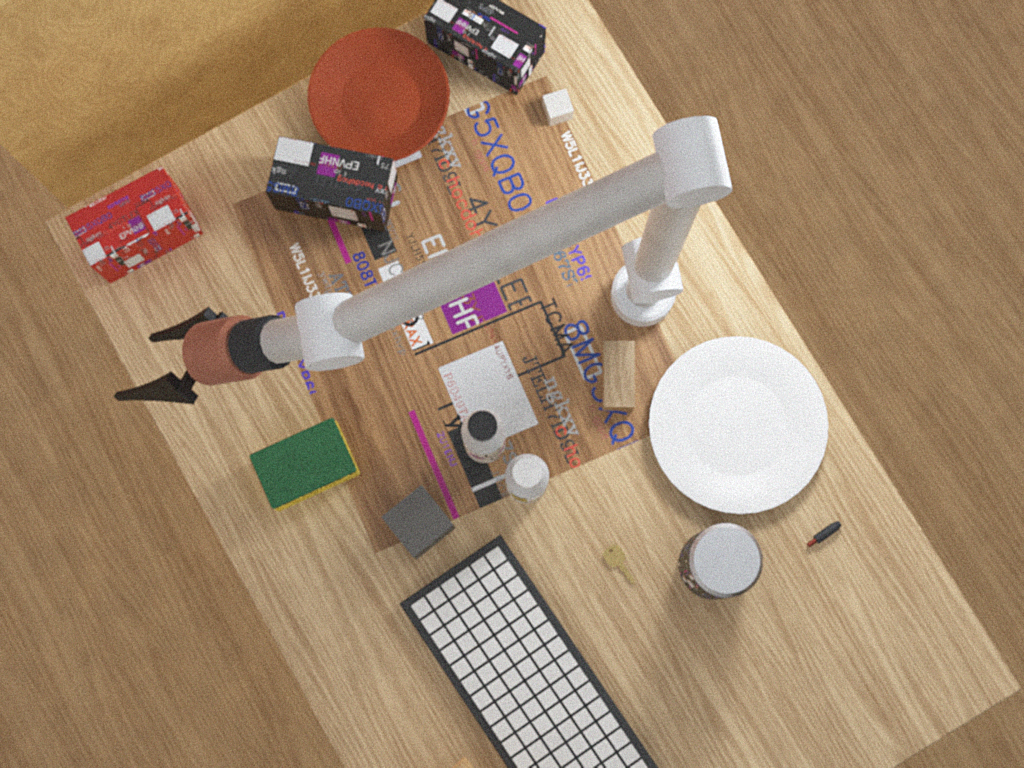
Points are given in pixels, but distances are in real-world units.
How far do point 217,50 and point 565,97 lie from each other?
45.9 cm

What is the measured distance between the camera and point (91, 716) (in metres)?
2.460

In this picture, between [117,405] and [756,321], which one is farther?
[117,405]

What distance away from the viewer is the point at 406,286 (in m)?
1.248

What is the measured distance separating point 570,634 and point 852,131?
4.571 feet

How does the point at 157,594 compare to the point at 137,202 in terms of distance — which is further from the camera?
the point at 157,594

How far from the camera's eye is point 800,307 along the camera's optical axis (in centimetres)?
257.4

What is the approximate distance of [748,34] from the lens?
8.722 feet

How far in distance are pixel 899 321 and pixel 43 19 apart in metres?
1.585

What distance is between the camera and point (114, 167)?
1.942 m

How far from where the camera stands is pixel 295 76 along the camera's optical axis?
78.28 inches

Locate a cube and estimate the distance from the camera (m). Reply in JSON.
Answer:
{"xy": [557, 107], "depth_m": 1.634}

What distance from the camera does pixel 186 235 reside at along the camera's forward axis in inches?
63.58

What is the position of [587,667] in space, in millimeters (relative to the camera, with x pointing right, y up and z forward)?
(79, -298, 1546)

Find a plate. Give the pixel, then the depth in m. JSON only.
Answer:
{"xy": [738, 425], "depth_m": 1.598}

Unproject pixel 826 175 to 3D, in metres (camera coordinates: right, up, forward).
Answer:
(0.559, 0.370, 2.614)

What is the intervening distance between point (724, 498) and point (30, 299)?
4.899ft

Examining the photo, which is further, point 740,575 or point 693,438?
point 693,438

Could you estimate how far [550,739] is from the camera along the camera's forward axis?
5.022 ft
